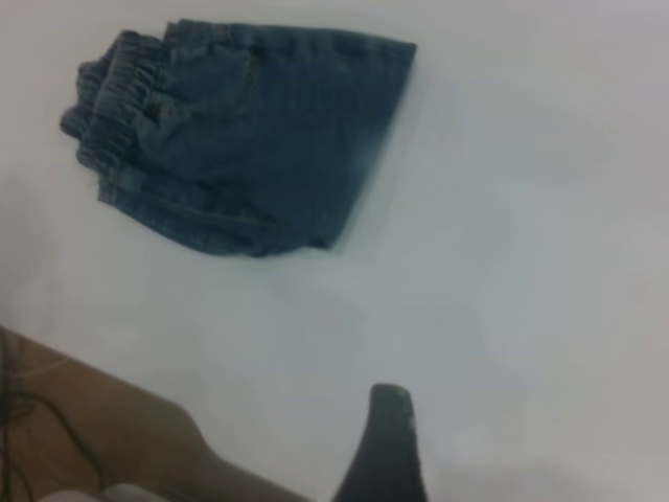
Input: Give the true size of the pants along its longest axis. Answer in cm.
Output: 30.7 cm
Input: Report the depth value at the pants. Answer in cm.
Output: 57.3 cm
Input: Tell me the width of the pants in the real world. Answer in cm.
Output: 21.8 cm
